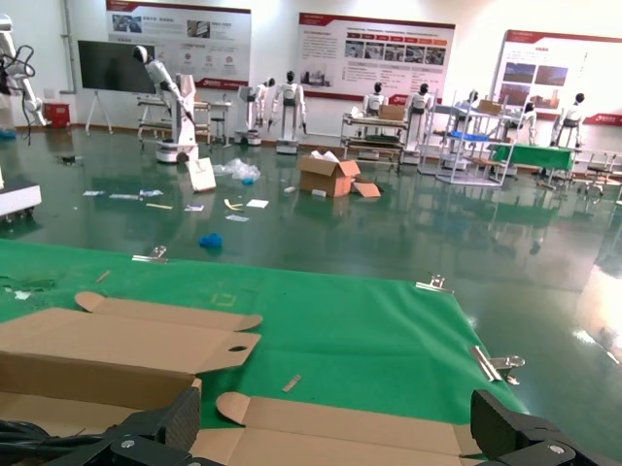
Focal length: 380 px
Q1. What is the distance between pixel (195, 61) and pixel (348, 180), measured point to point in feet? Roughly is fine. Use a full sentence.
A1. The distance from pixel (195, 61) to pixel (348, 180) is 12ft.

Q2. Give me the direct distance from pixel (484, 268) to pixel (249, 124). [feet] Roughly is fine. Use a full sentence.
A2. The vector from pixel (484, 268) to pixel (249, 124) has a length of 15ft.

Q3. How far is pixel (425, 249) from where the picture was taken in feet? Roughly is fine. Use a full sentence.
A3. The range from the camera to pixel (425, 249) is 10ft.

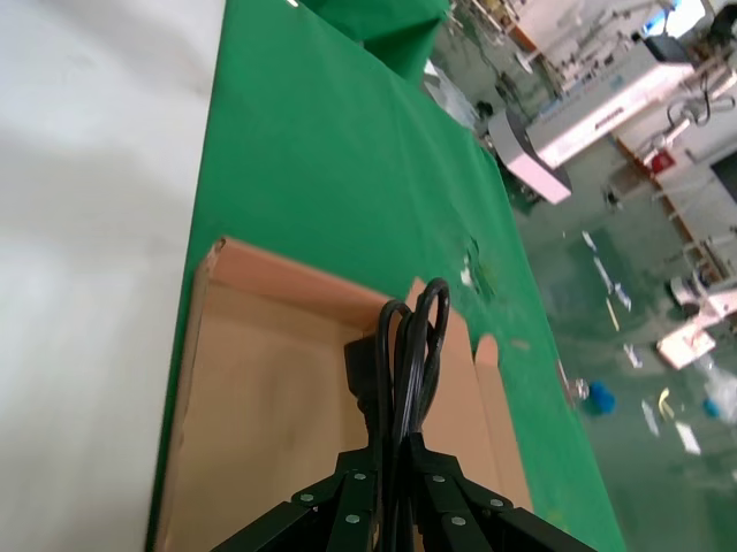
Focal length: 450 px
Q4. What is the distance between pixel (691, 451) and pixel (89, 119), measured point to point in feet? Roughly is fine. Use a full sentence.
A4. The distance from pixel (691, 451) to pixel (89, 119) is 13ft.

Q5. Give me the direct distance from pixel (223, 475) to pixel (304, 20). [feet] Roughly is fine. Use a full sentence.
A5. The vector from pixel (223, 475) to pixel (304, 20) has a length of 2ft.

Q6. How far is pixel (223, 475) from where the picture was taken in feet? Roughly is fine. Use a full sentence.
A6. The range from the camera to pixel (223, 475) is 1ft.

